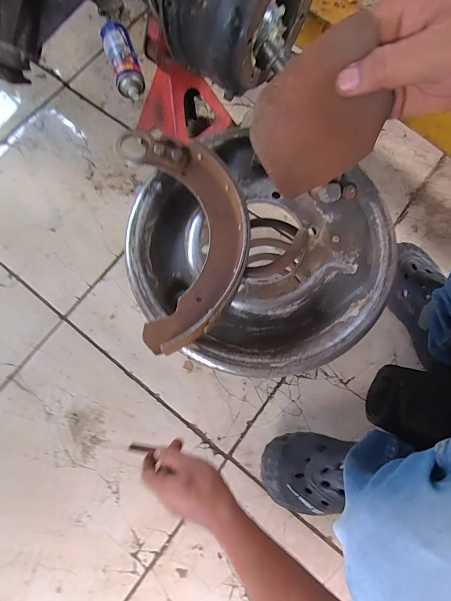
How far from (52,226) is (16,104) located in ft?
1.09

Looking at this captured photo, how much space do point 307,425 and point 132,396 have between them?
0.32m

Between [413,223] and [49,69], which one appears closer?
[413,223]

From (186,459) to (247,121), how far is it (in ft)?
2.14

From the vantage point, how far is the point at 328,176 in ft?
0.86

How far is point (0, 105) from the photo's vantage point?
0.74 meters

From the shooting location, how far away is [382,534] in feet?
0.57

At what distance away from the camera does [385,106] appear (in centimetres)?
22.6

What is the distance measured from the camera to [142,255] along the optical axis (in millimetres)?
321

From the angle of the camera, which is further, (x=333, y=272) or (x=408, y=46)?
(x=333, y=272)

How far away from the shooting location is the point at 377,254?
323mm

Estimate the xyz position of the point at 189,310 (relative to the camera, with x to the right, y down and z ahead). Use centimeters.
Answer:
(-3.2, 0.9, 28.4)

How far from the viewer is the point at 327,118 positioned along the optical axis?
0.23 m

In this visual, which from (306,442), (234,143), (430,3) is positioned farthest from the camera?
(306,442)

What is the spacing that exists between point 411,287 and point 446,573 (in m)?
0.50

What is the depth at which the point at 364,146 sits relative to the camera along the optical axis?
249 millimetres

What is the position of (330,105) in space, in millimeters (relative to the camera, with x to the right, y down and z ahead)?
(72, -135, 220)

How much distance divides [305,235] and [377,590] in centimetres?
26.6

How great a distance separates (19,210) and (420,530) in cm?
79.1

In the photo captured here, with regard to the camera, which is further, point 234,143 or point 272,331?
point 234,143

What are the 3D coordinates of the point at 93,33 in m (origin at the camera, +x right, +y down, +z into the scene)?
(-0.310, -0.629, 0.751)

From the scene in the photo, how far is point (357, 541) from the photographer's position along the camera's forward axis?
0.616ft

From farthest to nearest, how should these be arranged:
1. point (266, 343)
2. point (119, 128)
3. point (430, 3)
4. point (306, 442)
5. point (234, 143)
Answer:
point (119, 128), point (306, 442), point (234, 143), point (266, 343), point (430, 3)
